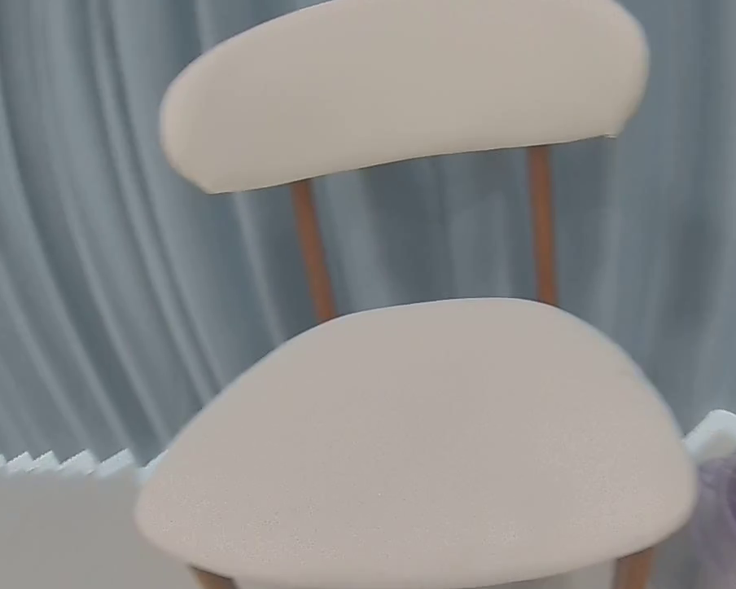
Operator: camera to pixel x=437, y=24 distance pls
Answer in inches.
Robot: The camera is 16.2 inches from pixel x=437, y=24.
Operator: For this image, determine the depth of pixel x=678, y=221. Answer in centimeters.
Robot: Depth: 60.1 centimeters.
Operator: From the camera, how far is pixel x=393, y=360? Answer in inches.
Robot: It's roughly 15.1 inches from the lens.
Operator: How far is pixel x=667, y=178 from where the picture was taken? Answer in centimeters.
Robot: 60.3 centimeters or so.
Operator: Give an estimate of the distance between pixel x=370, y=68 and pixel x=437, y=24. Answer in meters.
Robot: Around 0.083 meters.
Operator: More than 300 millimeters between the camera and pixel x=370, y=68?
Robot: yes
